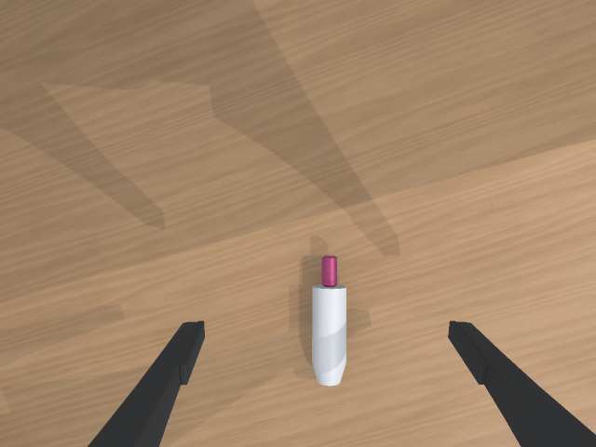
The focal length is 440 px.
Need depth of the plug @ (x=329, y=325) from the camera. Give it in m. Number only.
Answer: 0.15
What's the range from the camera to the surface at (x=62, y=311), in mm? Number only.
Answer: 177
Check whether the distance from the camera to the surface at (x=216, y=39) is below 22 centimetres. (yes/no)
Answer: Yes.
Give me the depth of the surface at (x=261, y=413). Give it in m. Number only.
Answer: 0.17
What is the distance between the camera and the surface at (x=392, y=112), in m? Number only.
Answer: 0.16
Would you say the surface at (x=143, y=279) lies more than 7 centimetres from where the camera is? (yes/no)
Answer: Yes.
